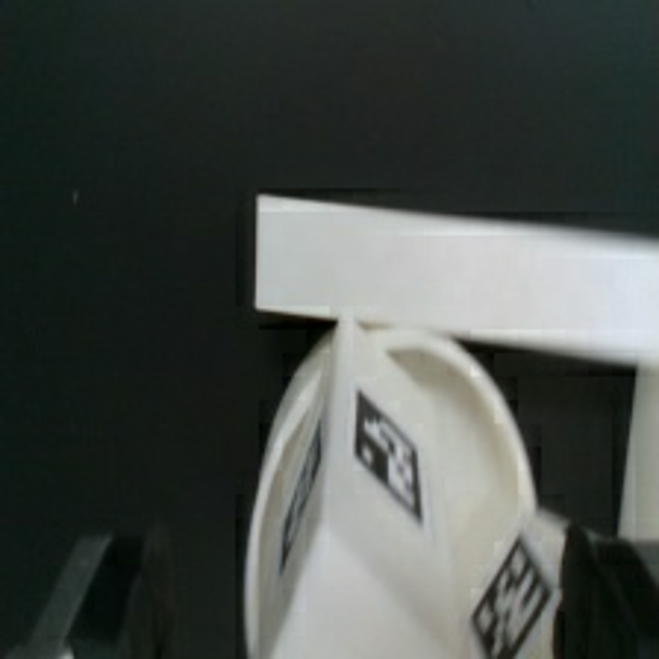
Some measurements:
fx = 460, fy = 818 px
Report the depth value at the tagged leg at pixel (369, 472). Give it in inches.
4.3 inches
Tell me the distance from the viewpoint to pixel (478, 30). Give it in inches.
6.8 inches
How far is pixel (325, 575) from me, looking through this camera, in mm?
91 millimeters
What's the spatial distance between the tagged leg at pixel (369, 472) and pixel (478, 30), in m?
0.113 meters
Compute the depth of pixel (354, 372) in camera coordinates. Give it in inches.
5.2 inches
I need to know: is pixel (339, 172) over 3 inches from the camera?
yes
